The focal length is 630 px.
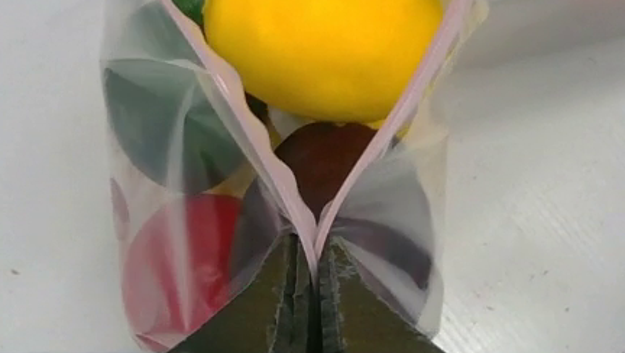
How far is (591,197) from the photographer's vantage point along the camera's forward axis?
16.78 inches

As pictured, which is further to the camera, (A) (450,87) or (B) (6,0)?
(B) (6,0)

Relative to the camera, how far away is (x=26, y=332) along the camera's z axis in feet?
1.44

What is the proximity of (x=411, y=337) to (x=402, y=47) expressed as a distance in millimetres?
130

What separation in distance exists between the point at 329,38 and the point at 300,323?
0.395 ft

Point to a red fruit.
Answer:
(185,261)

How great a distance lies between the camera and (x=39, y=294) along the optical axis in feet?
1.47

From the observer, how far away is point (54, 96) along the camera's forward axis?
499 millimetres

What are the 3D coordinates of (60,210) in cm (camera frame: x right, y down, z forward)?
(-18.6, 2.5, 46.6)

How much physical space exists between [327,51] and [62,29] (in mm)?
396

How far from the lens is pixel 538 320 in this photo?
40.4 centimetres

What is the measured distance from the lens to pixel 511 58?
0.46 meters

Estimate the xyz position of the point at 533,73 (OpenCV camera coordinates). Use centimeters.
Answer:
(16.3, -7.7, 46.0)

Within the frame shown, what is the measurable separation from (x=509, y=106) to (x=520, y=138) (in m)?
0.03

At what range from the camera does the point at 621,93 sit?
448 mm

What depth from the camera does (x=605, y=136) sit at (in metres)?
0.44

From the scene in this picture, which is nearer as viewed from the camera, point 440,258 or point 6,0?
point 440,258

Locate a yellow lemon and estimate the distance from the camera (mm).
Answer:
[324,20], 196 mm

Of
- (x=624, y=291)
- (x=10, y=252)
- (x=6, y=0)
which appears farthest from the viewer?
(x=6, y=0)
